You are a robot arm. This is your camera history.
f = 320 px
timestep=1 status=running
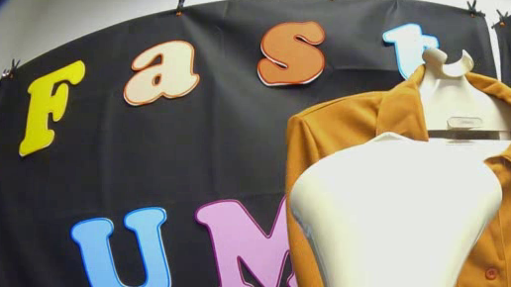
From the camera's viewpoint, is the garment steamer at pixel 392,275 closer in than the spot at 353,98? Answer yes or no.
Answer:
yes
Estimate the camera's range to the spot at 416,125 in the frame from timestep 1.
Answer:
0.315 m
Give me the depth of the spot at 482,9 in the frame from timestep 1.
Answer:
1.066 m
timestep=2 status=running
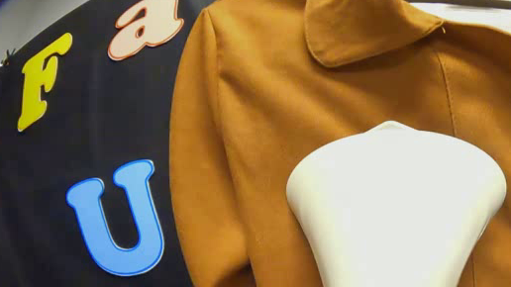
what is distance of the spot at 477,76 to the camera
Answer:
0.150 m
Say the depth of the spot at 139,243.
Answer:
0.802 m
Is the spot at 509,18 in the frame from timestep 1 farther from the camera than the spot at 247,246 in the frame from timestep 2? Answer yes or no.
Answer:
yes
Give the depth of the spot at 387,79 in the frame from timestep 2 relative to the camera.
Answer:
0.169 m
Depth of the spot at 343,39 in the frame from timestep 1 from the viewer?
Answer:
0.998 m
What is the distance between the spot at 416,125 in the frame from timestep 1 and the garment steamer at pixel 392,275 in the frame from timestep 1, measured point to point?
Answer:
0.263 m
